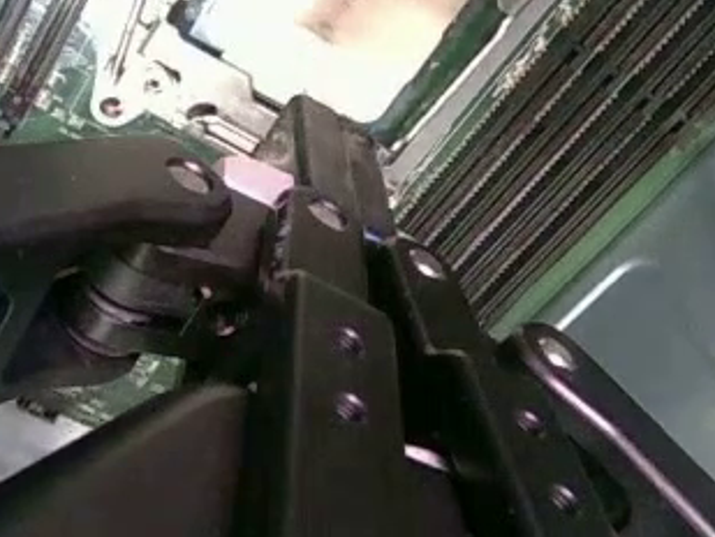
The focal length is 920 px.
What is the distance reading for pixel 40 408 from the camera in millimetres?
254

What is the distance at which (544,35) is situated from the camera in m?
0.196

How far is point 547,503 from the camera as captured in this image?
8.6 centimetres

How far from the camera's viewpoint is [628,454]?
0.111 metres

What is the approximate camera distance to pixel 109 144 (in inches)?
4.20

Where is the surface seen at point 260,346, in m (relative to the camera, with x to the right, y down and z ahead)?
(-0.010, 0.008, 0.094)

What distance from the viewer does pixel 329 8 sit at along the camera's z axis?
18.4 cm

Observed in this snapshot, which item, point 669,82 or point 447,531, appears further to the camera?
point 669,82

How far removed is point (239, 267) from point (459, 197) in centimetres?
11.5

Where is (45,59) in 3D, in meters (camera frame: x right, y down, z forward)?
(-0.068, -0.046, 0.192)

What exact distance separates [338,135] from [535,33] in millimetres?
64

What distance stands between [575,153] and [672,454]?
0.371ft

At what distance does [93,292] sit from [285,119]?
6.3 centimetres

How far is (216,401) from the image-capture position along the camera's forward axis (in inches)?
3.39

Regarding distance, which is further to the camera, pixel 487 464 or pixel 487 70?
pixel 487 70

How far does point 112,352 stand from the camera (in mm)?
106

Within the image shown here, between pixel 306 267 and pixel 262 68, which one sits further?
pixel 262 68

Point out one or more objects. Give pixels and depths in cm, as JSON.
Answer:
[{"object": "cpu", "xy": [327, 3], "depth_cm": 18.3}]
